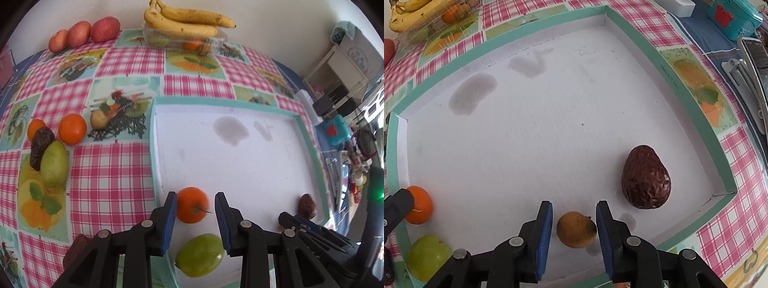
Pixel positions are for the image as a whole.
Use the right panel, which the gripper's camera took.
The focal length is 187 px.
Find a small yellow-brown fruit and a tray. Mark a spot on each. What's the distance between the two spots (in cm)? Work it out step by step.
Small yellow-brown fruit: pixel (576, 229), depth ≈ 11.4 cm
Tray: pixel (620, 61), depth ≈ 16.8 cm
Gap across the image ≈ 15.2 cm
Depth gap = 16.8 - 11.4 = 5.4 cm
Straight-line distance = √(gap across the image² + depth gap²) = √(15.2² + 5.4²) = 16.1 cm
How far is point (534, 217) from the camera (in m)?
0.136
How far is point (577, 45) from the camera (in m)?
0.175
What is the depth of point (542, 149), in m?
0.149
